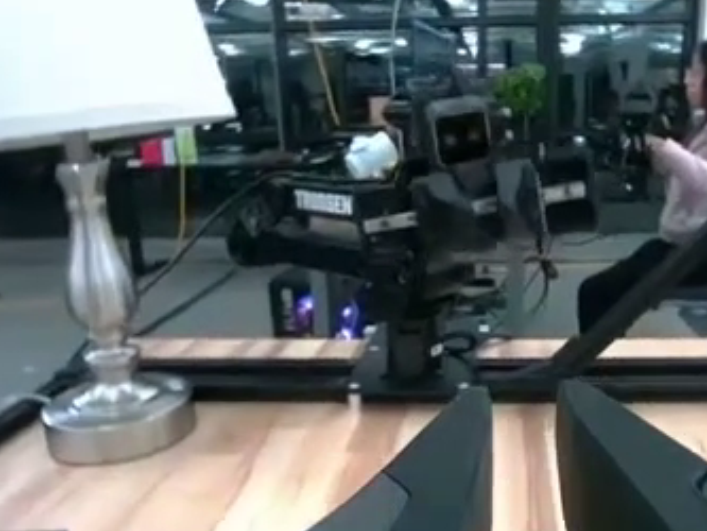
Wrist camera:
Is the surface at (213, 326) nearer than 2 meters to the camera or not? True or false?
False.
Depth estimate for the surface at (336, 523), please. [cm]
6.3 centimeters.
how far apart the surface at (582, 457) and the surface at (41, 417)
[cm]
64.5 centimeters.
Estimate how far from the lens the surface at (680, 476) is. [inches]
2.6 inches.
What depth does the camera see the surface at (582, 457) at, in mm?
83 millimeters.
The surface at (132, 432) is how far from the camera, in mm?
615 millimeters.
